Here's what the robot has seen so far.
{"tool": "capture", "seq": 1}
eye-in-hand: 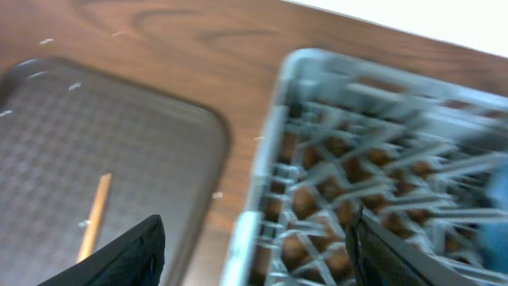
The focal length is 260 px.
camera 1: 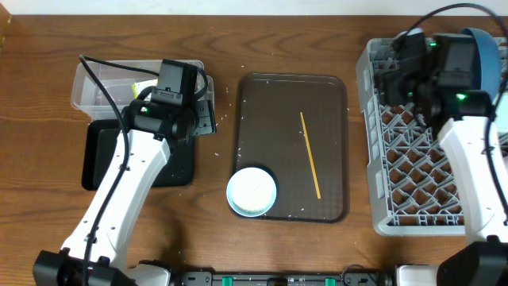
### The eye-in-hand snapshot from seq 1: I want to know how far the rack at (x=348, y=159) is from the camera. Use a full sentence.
Measured from the camera, the rack at (x=348, y=159) is 31.7 cm away.

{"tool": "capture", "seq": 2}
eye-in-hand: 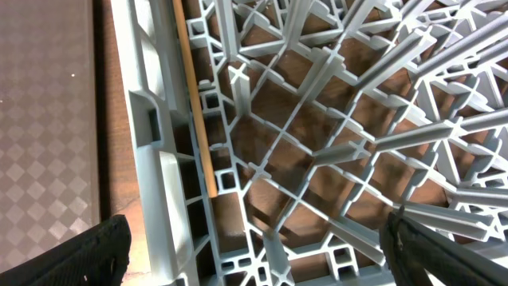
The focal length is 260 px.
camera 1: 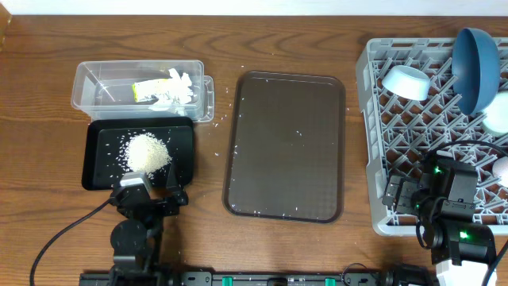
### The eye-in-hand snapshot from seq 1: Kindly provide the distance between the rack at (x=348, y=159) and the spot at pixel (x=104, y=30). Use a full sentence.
The spot at pixel (x=104, y=30) lies at a distance from the rack at (x=348, y=159) of about 37.7 cm.

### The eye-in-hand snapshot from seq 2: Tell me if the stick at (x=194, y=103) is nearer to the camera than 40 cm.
yes

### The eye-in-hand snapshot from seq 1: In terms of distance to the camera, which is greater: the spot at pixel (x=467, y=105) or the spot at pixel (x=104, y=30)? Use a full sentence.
Of the two, the spot at pixel (x=467, y=105) and the spot at pixel (x=104, y=30), the farther is the spot at pixel (x=104, y=30).

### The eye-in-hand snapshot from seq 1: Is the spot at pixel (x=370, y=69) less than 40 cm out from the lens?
yes

